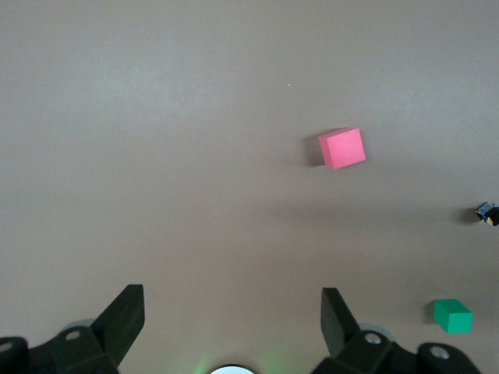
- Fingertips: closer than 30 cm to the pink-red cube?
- nope
